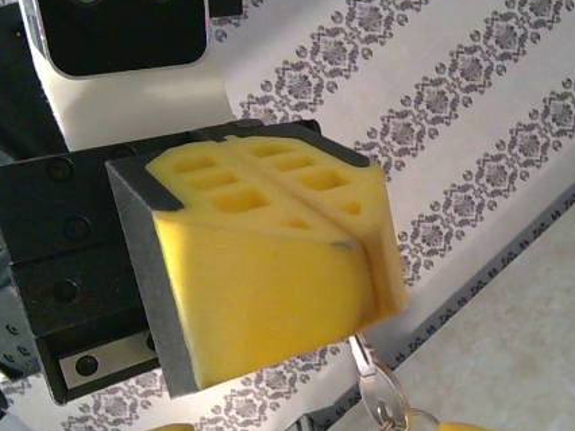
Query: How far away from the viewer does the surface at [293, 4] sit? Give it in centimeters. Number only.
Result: 65.5
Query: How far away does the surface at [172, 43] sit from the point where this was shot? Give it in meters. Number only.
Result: 0.146
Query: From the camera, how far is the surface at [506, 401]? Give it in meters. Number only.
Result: 0.488
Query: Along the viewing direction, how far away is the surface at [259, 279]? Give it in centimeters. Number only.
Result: 8.8
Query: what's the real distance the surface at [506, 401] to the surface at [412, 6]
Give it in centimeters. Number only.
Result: 47.6
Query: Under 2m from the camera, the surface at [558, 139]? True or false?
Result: True.
